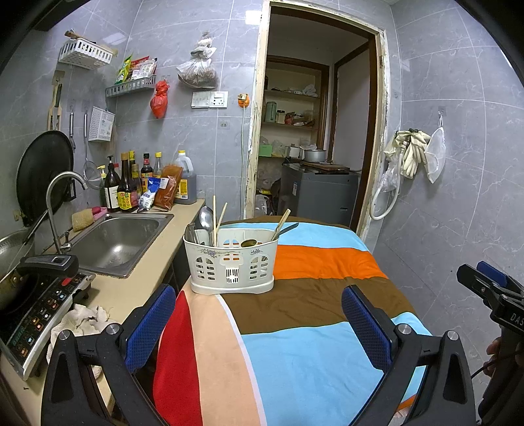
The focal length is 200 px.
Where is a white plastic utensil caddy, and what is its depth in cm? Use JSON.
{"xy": [226, 268], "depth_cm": 38.1}
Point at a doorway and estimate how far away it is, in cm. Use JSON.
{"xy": [299, 58], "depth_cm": 160.2}
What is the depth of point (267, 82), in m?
1.830
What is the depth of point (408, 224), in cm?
86.4
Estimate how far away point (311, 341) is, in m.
0.302
